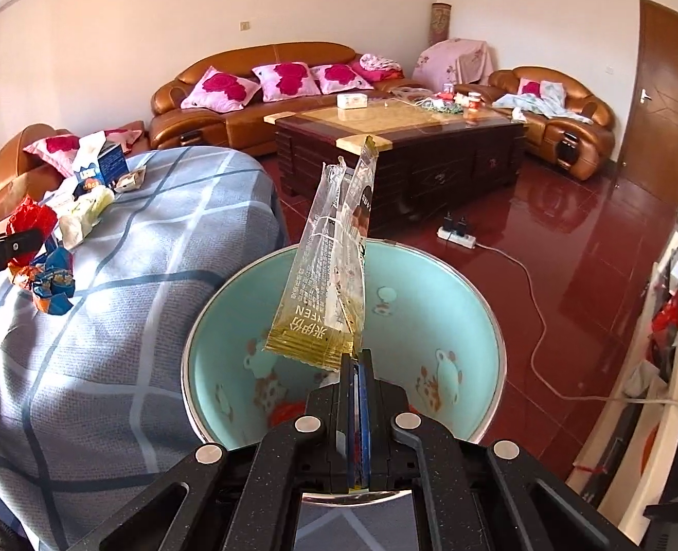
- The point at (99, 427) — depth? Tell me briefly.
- Estimated at 16.7 centimeters.
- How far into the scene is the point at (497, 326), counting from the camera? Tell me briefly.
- Maybe 20.0 centimeters.
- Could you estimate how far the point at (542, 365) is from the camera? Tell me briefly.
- The depth is 80.2 centimeters.
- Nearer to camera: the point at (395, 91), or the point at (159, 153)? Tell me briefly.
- The point at (159, 153) sits closer.
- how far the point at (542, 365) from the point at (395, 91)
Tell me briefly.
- Straight line: 166.4 centimeters.
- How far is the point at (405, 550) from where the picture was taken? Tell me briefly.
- It's about 24.3 centimeters away.
